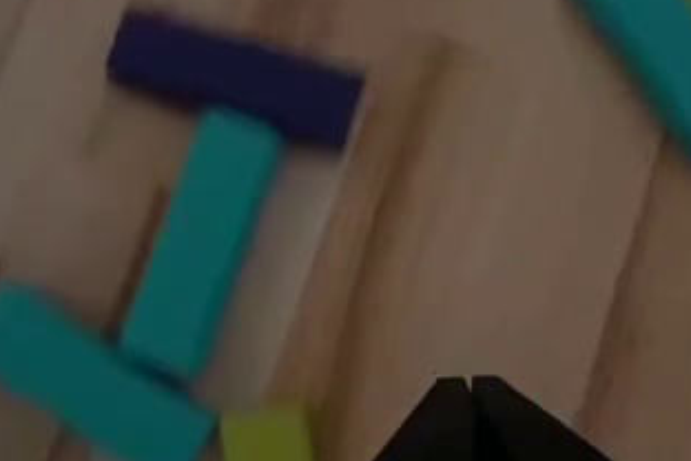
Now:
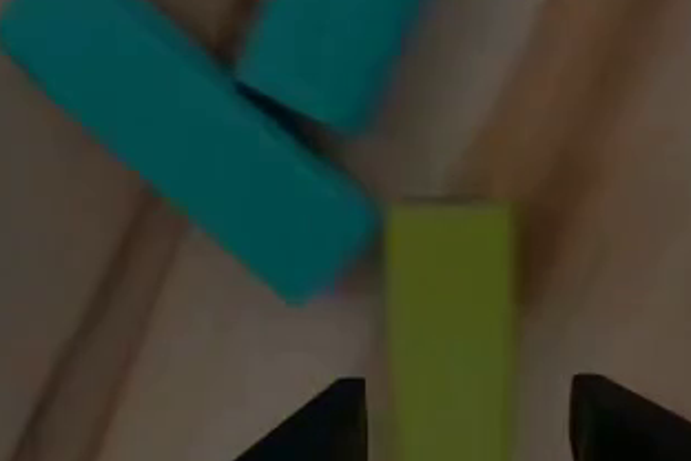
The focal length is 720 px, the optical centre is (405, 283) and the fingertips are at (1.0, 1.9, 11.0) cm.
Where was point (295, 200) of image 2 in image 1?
[159, 419]
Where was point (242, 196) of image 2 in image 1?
[125, 421]
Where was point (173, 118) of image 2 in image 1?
[78, 377]
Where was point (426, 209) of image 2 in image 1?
[243, 414]
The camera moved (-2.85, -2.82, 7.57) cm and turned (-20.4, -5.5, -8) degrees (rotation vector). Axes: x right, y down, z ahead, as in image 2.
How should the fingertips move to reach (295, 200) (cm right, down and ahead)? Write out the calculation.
Match in image 1: (159, 419)
Lens distortion: small
Without the rotation = (159, 419) rotated by (20.4, 5.5, 8) degrees = (235, 130)
Shift in y = 130 - 200 = -70 px
Pixels from centre = 130 - 283 = -153 px
Depth = (focal length * move down - pixels from centre * move ahead) / shift = (720 * (-2.82) - (-153) * 7.57) / (-70) = (-2030.4 - (-1158.21)) / (-70) = -872.19 / (-70) = 12.5 cm
Right of the camera = (x - centre x) * depth / focal length = (295 - 405) * 12.5 / 720 = -1.9 cm
Down from the camera = (y - centre y) * depth / focal length = (200 - 283) * 12.5 / 720 = -1.4 cm
Offset = (right, down, depth) - fingertips = (-1.9, -1.4, 12.5) - (1.0, 1.9, 11.0) = (-2.9, -3.3, 1.5) cm
Would the fingertips close on that exact spot? no
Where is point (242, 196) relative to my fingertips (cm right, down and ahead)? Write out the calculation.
Match in image 1: (125, 421)
Lens distortion: small
Without the rotation = (125, 421) rotated by (20.4, 5.5, 8) degrees = (203, 127)
Shift in y = 127 - 196 = -69 px
Pixels from centre = 127 - 283 = -156 px
Depth = (focal length * move down - pixels from centre * move ahead) / shift = (720 * (-2.82) - (-156) * 7.57) / (-69) = (-2030.4 - (-1180.92)) / (-69) = -849.48 / (-69) = 12.3 cm
Right of the camera = (x - centre x) * depth / focal length = (242 - 405) * 12.3 / 720 = -2.8 cm
Down from the camera = (y - centre y) * depth / focal length = (196 - 283) * 12.3 / 720 = -1.5 cm
Offset = (right, down, depth) - fingertips = (-2.8, -1.5, 12.3) - (1.0, 1.9, 11.0) = (-3.8, -3.4, 1.3) cm
Would the fingertips close on that exact spot? no
